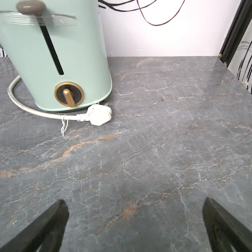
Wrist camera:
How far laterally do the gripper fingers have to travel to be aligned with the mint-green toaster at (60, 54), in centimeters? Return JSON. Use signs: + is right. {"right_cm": -9.5}
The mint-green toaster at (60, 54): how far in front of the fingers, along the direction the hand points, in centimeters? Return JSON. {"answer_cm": 12.9}
